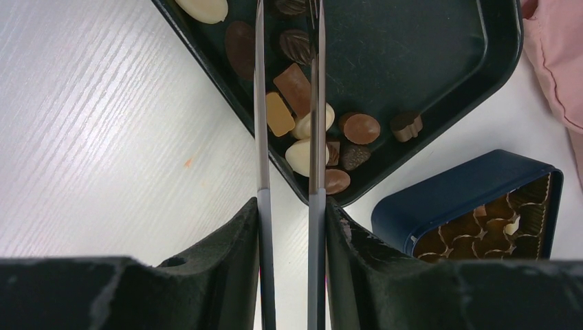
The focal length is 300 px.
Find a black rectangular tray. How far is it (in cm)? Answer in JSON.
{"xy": [421, 54], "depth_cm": 25.5}
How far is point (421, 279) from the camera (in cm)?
3.9
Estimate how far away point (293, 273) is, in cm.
29.3
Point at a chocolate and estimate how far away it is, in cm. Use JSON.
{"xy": [239, 34], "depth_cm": 18.6}
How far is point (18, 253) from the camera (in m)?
0.205
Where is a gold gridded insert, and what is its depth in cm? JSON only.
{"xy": [498, 232], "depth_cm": 31.6}
